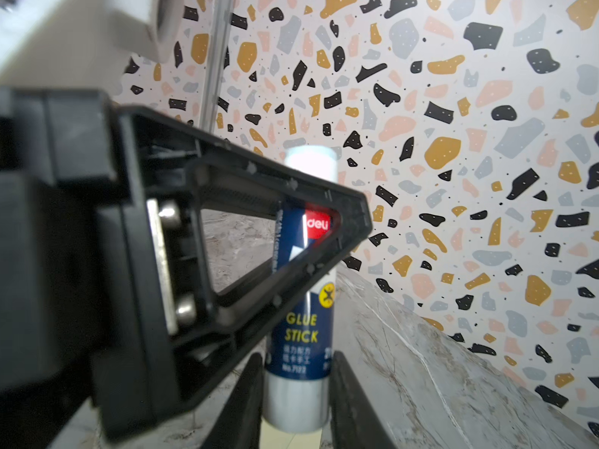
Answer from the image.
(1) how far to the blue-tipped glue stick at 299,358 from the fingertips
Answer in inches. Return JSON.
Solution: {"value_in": 0.5}
